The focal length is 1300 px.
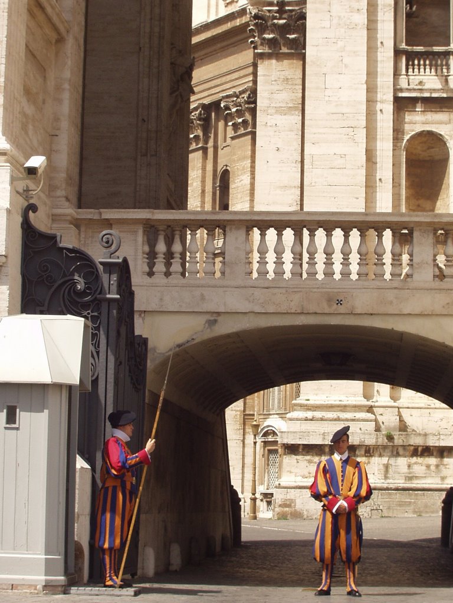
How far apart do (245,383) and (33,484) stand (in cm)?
1005

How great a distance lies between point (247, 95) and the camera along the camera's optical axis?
49.9m

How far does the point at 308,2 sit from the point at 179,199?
10.7 m

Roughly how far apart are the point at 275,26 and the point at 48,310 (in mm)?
26115

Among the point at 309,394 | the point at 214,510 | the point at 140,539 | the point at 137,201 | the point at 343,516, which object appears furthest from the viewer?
the point at 309,394

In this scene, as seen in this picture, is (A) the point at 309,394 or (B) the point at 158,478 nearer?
(B) the point at 158,478

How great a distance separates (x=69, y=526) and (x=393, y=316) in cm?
521

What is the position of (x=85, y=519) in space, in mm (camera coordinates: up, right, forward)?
(-1917, -1234, 11367)

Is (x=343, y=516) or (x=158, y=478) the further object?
(x=158, y=478)

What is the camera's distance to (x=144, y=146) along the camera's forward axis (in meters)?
18.3

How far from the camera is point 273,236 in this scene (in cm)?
2673

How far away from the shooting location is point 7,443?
34.1 ft

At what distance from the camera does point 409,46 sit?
3338 cm

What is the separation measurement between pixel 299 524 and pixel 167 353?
14158 mm

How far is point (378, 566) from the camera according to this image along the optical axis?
17.8 m

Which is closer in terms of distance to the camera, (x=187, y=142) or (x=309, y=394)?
(x=187, y=142)

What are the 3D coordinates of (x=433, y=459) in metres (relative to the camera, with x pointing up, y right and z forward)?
(-3.67, 4.81, 30.14)

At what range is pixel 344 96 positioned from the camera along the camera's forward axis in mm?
30547

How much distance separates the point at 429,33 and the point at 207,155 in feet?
62.0

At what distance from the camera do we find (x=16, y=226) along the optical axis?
12.7 m

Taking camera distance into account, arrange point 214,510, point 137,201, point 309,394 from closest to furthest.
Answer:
1. point 137,201
2. point 214,510
3. point 309,394

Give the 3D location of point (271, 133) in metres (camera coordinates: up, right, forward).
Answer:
(4.50, 1.19, 34.62)

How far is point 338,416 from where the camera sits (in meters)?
29.5
